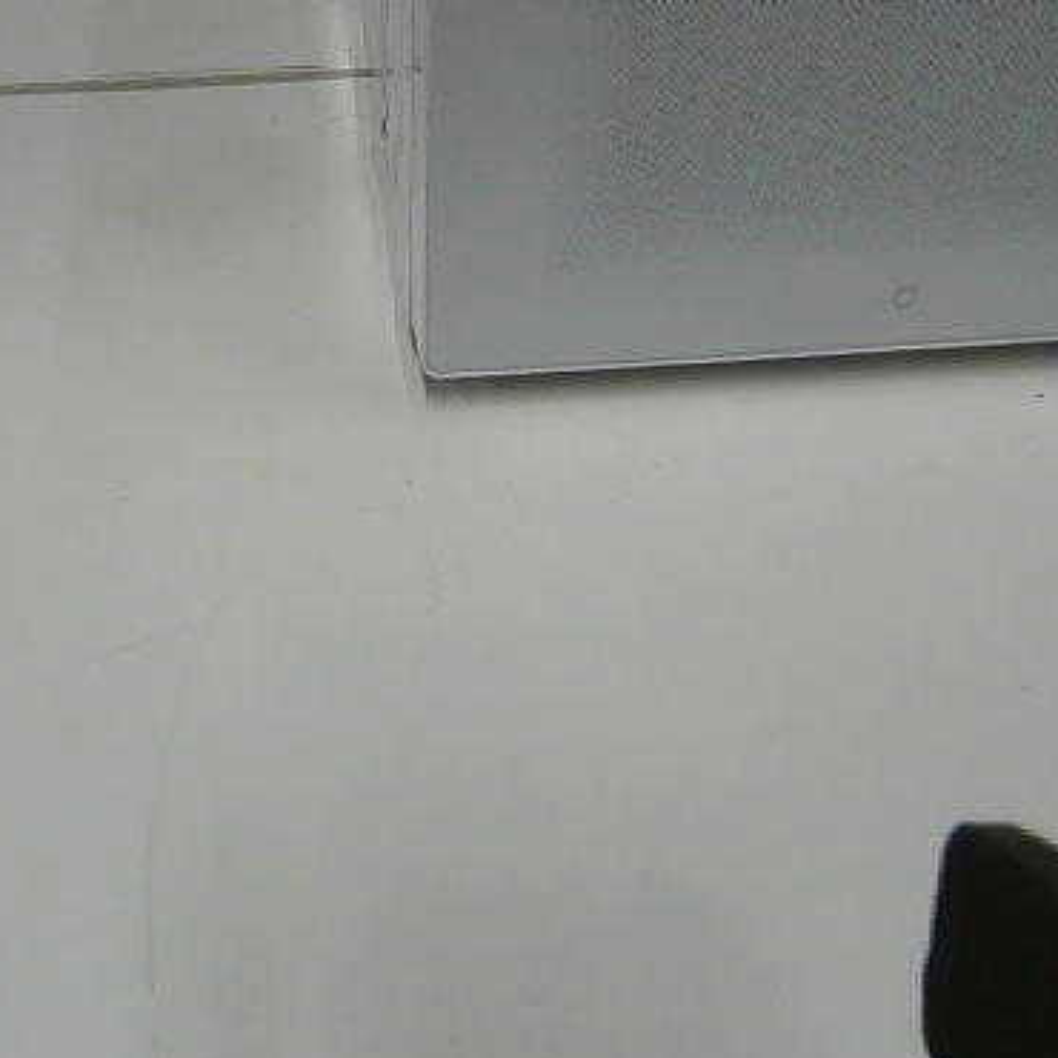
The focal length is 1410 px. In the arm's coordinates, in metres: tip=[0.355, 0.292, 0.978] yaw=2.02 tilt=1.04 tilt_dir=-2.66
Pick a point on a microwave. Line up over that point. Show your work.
Microwave: pixel (842, 170)
Going straight down, the gripper lands: below the image
Gap right in the image ≈ 0.153 m
Gap up in the image ≈ 0.372 m
Image right, in the arm's axes = (cos(yaw), sin(yaw)) = (cos(2.02), sin(2.02)) = (-0.434, 0.901)
Image up, in the arm's axes = (-sin(yaw), cos(yaw)) = (-0.901, -0.434)
Move = gap right · image right + gap up · image up = 0.153 · (-0.434, 0.901) + 0.372 · (-0.901, -0.434) = (-0.402, -0.024) m
Goal = tip + move = (0.355, 0.292) + (-0.402, -0.024) = (-0.047, 0.268) m
Length of the move = √((-0.402)² + (-0.024)²) = 0.403 m
Lined up already (within 0.02 m)? 0.403 ≥ 0.02, so no
